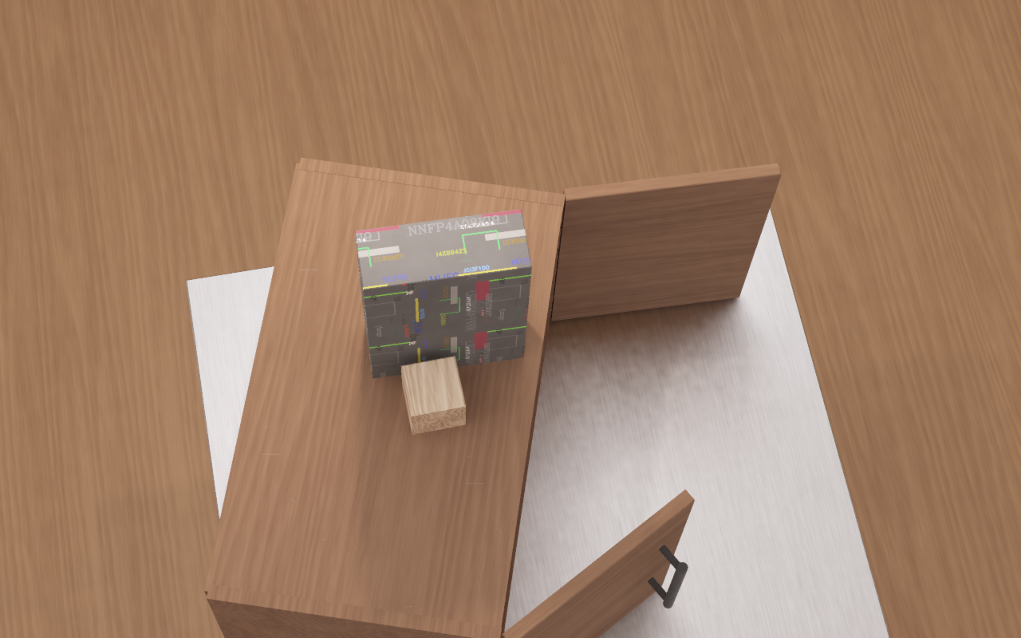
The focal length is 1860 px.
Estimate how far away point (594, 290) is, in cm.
211.6
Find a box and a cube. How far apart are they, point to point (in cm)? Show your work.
Box: pixel (445, 290), depth ~ 165.0 cm
Cube: pixel (433, 395), depth ~ 175.0 cm
Difference across the image ~ 9.8 cm
Depth difference = 175.0 - 165.0 = 10.0 cm
Total distance = sqrt(difference across the image**2 + depth difference**2) = sqrt(9.8**2 + 10.0**2) = 14.0 cm
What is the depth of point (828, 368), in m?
3.008
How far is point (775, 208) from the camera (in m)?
3.122
